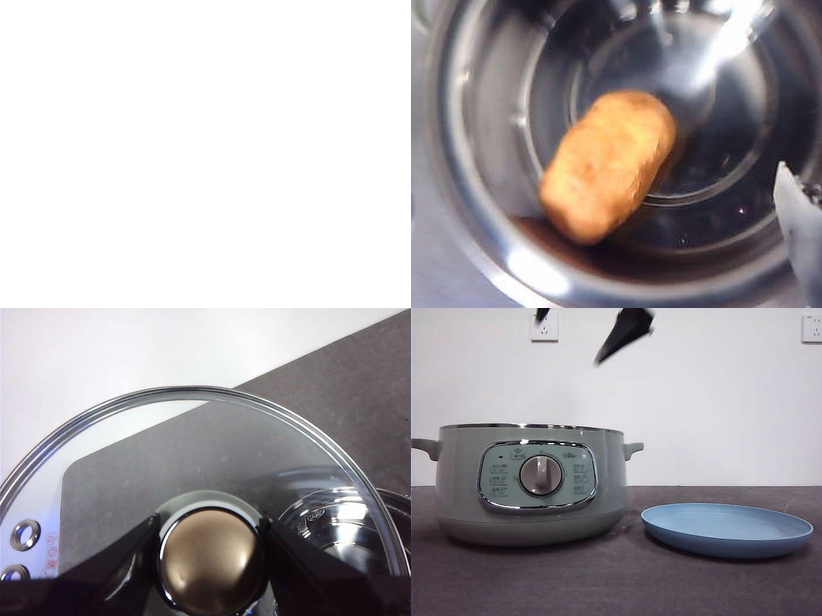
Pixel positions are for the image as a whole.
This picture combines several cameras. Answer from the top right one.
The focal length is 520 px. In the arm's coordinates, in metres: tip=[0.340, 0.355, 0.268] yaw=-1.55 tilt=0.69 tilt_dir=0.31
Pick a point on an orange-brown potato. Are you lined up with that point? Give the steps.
Orange-brown potato: pixel (607, 165)
Going straight down, the gripper lands at: (669, 221)
Error right in the image ≈ -0.027 m
Error up in the image ≈ 0.028 m
Image right, in the arm's axes = (cos(yaw), sin(yaw)) = (cos(-1.55), sin(-1.55)) = (0.021, -1.000)
Image up, in the arm's axes = (-sin(yaw), cos(yaw)) = (1.000, 0.021)
Move = error right × image right + error up × image up = -0.027 × (0.021, -1.000) + 0.028 × (1.000, 0.021) = (0.027, 0.028) m
Goal = tip + move = (0.340, 0.355) + (0.027, 0.028) = (0.367, 0.383) m
Length of the move = √(0.027² + 0.028²) = 0.039 m
Lined up (within 0.02 m)? 0.039 ≥ 0.02, so no
